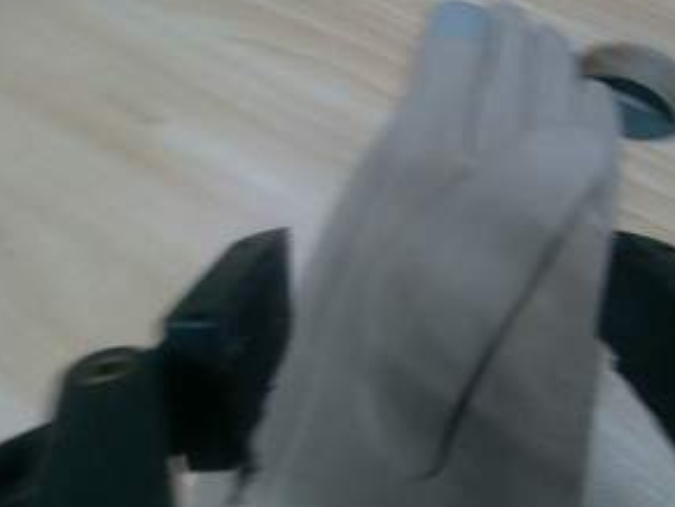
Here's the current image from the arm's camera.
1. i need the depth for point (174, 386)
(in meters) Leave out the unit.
0.073
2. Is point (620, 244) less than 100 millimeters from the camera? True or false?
true
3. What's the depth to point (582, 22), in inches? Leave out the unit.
7.7
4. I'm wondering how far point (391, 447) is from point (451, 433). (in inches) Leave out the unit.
0.6
